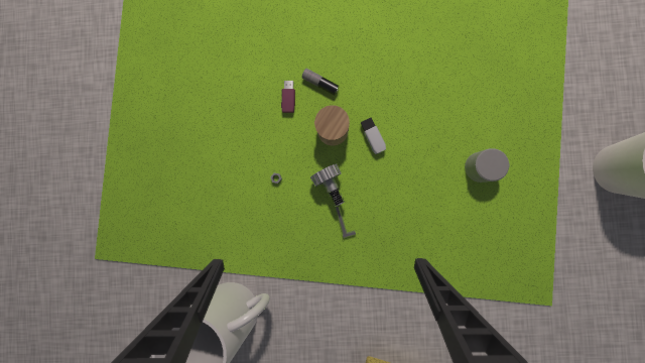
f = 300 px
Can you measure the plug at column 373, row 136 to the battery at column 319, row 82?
approximately 10.0 cm
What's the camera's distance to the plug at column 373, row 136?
approximately 38.4 cm
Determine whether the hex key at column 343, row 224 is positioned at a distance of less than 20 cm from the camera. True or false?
false
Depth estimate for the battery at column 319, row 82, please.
approximately 39.1 cm
